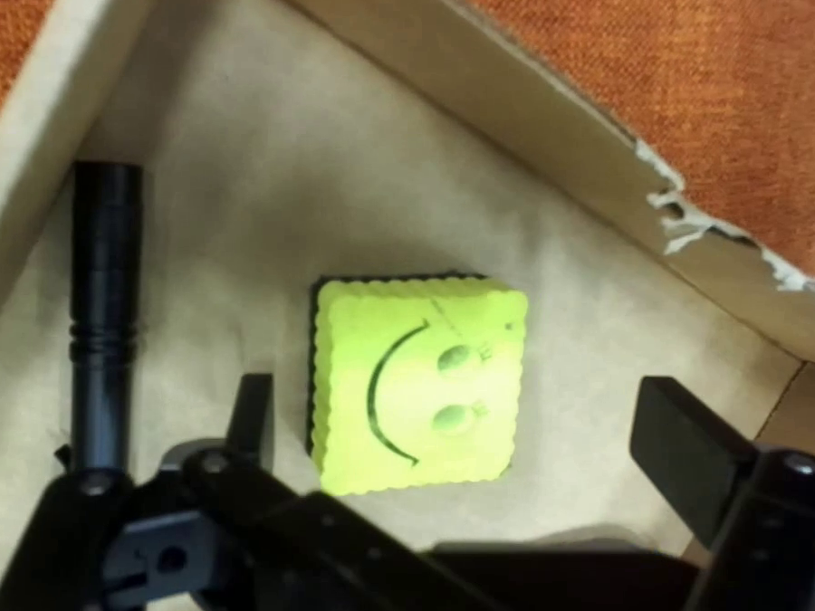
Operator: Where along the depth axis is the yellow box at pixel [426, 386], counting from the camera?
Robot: 16.2cm
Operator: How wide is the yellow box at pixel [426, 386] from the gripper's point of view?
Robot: 5.3cm
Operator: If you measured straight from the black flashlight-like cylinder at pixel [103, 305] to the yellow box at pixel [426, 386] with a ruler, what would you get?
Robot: 7.9cm
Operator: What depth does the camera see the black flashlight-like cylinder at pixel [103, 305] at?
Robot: 15.4cm
